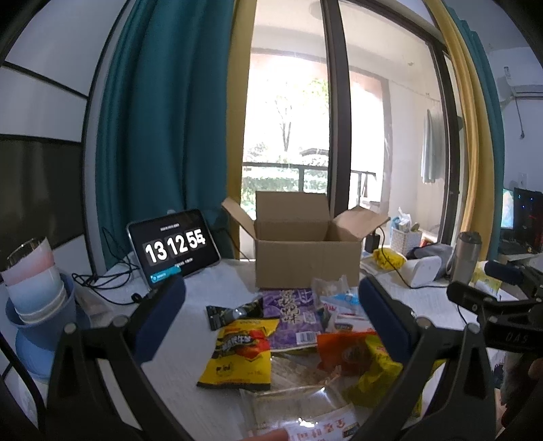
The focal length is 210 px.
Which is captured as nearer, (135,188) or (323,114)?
(135,188)

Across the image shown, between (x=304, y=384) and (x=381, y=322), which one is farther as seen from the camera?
(x=304, y=384)

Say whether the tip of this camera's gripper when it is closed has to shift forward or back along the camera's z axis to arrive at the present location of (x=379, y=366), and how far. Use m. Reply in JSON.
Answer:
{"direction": "forward", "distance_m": 0.042}

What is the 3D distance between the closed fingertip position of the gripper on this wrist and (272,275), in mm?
354

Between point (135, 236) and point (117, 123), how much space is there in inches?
12.56

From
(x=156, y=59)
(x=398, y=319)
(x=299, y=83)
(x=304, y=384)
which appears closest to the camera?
(x=398, y=319)

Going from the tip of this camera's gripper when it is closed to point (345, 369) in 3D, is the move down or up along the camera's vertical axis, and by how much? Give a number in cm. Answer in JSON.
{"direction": "down", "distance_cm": 17.1}

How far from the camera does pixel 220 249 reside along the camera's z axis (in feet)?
2.215

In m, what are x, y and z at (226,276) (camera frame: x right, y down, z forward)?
(-0.120, 0.160, 0.562)

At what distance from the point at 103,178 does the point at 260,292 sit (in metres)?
0.519

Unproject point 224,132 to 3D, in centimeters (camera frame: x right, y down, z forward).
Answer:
(-11.9, -23.3, 51.1)

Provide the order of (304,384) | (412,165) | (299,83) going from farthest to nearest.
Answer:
(412,165) → (299,83) → (304,384)

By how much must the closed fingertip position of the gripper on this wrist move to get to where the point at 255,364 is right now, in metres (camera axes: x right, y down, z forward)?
(-0.019, 0.161, 0.103)

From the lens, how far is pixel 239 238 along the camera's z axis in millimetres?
735

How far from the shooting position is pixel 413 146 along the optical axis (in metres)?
0.847

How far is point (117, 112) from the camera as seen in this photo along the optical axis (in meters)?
0.404

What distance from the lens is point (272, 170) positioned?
761 mm

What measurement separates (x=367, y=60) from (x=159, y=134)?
3.004 ft

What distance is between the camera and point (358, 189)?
0.836 metres

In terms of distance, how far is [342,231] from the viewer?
0.629m

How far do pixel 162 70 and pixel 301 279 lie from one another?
0.684m

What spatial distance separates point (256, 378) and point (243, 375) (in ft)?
0.062

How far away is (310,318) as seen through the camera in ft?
1.072

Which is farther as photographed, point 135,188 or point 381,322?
point 135,188

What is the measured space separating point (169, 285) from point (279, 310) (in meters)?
0.302

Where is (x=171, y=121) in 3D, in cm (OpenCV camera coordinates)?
(-26.5, -26.6, 47.5)

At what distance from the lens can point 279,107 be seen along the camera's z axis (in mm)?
696
